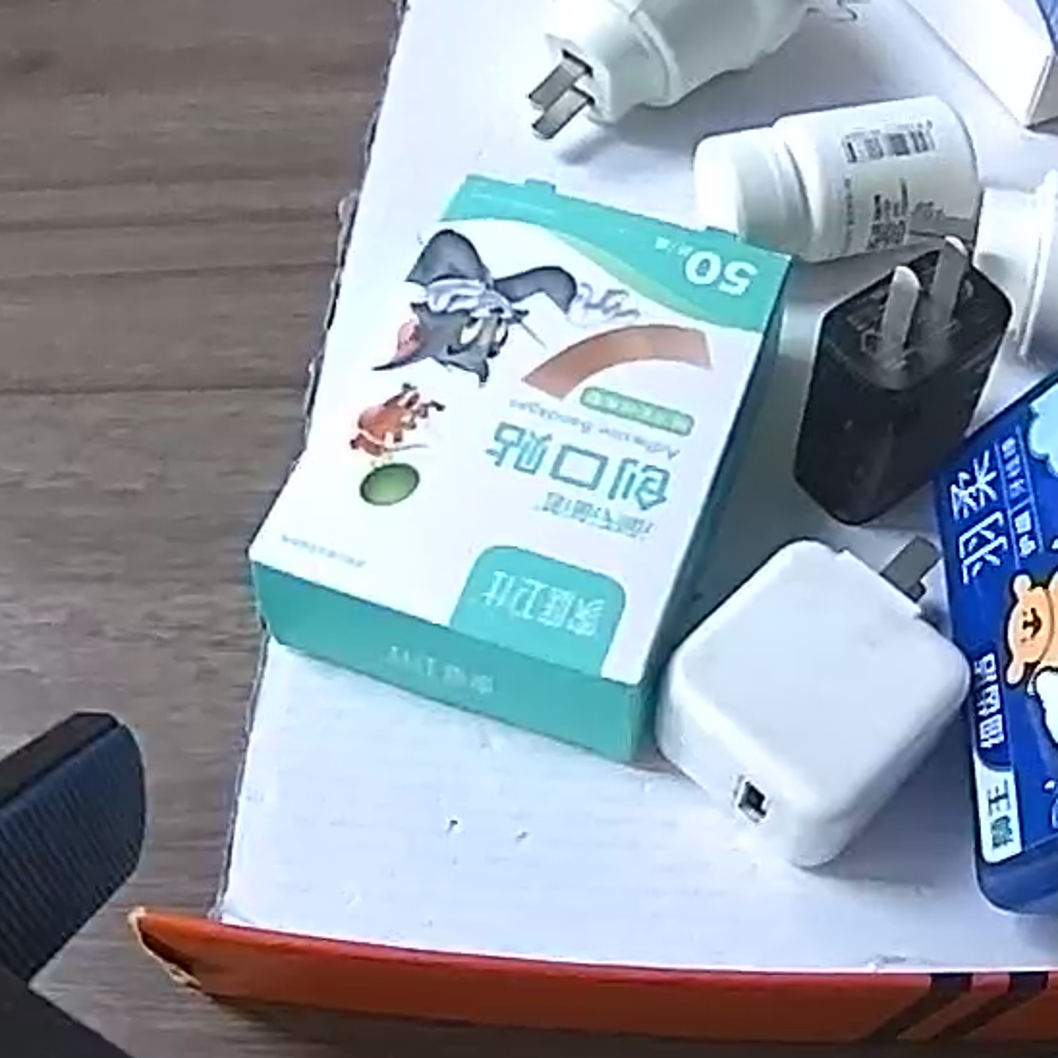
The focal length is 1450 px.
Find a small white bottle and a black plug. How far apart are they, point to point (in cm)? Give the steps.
Small white bottle: at (836, 176), depth ≈ 30.0 cm
Black plug: at (890, 383), depth ≈ 25.4 cm
Difference in the image plane ≈ 4.4 cm
Depth difference = 30.0 − 25.4 = 4.6 cm
Total distance = √(difference in the image plane² + depth difference²) = √(4.4² + 4.6²) = 6.4 cm
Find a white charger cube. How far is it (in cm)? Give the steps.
Location: (813, 721)
Edge pixels: (714, 800), (907, 596)
Apparent span = √((907 − 714)² + (800 − 596)²) = 281 px
Real span ≈ 4.7 cm
Depth = focal length × real span / apparent span = 1450 × 4.7 / 281 = 24.3 cm
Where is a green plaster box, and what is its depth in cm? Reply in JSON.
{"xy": [520, 460], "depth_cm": 25.1}
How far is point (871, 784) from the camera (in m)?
0.221
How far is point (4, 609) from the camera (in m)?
0.265
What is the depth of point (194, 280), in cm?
31.9
